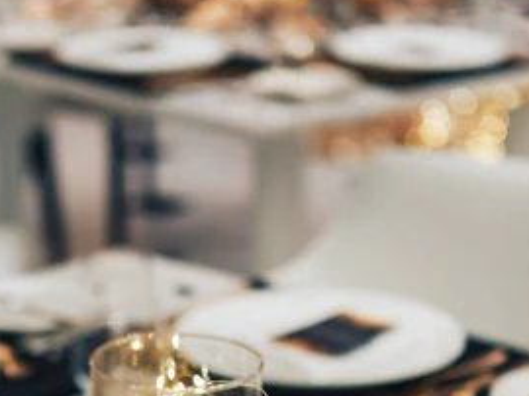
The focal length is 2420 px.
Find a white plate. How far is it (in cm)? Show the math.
Position in the image: (316, 304)
Opposite edges: (179, 322), (463, 346)
Size in the image = sqrt((463 - 179)^2 + (346 - 322)^2) = 285 px
Real size ≈ 23.7 cm
Depth = focal length * real size / size in the image = 2420 * 23.7 / 285 = 201.2 cm
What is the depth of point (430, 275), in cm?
268.0
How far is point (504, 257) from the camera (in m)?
2.606
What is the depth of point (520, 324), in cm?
258.2
